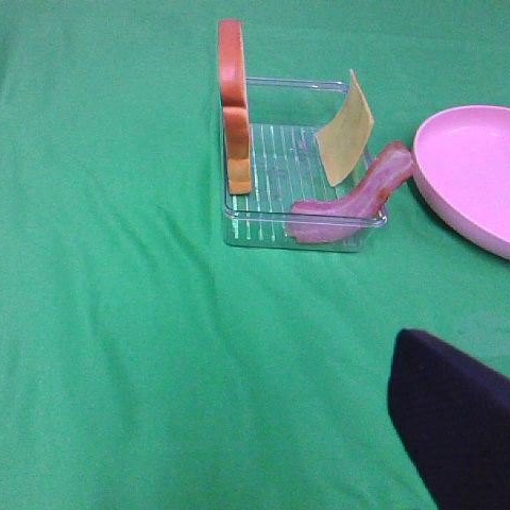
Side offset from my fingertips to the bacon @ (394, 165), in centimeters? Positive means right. +18.0
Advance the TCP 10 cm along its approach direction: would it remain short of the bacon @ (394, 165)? yes
